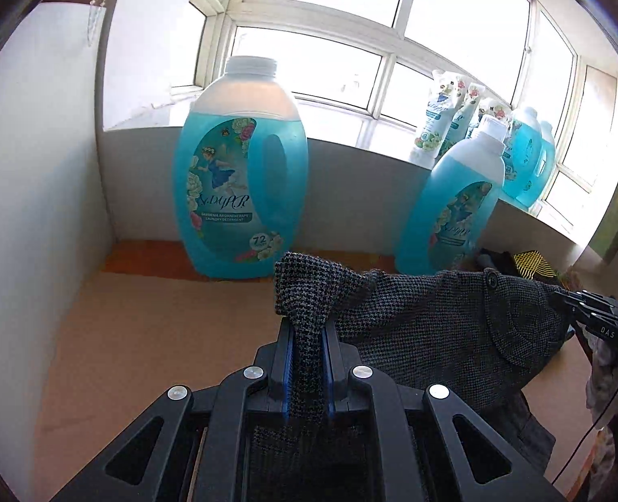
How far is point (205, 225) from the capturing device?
29.5 centimetres

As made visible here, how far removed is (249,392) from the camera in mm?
66

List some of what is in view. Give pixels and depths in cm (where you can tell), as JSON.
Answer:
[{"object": "pants", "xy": [446, 315]}, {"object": "tan table", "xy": [151, 327], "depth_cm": 25.2}]

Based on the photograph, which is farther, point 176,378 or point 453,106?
point 453,106

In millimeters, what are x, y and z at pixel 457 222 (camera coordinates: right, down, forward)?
(248, -49, 361)

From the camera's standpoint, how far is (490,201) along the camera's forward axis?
0.34 metres

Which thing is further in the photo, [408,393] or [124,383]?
[124,383]

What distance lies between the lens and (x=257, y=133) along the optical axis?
247mm

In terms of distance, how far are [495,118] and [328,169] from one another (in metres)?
0.30

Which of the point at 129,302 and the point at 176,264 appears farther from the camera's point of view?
the point at 176,264

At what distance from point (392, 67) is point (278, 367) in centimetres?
122.0

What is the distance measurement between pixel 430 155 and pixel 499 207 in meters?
0.21

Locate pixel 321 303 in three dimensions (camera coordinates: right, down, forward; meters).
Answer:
(0.006, 0.023, 0.109)

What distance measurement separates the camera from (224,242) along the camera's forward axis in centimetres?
31.6

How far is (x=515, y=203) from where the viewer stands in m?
0.48

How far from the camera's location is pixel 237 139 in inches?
9.62

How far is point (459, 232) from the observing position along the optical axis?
1.219ft

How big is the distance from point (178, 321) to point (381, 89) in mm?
1163
